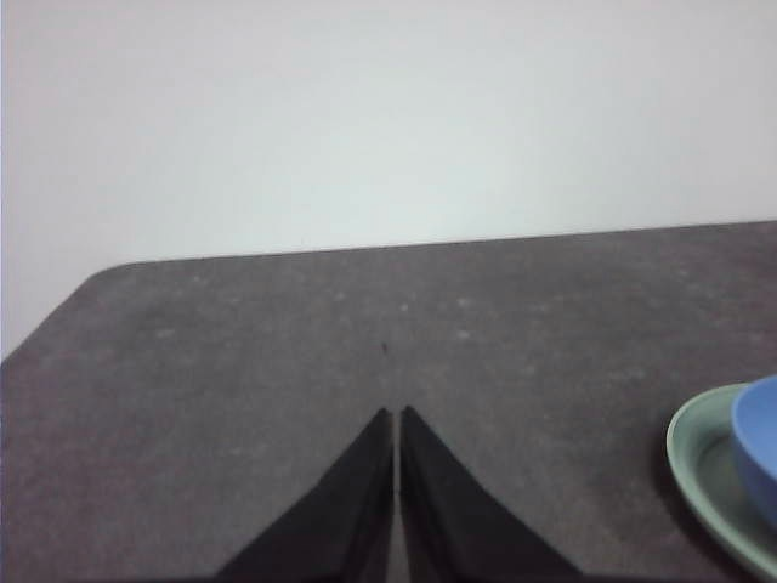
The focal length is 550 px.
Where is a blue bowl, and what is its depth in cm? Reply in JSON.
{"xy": [754, 409], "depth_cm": 31.4}
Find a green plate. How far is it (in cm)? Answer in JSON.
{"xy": [699, 428], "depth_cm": 36.7}
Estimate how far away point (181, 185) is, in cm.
68.2
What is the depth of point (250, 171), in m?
0.685
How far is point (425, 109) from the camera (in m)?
0.679
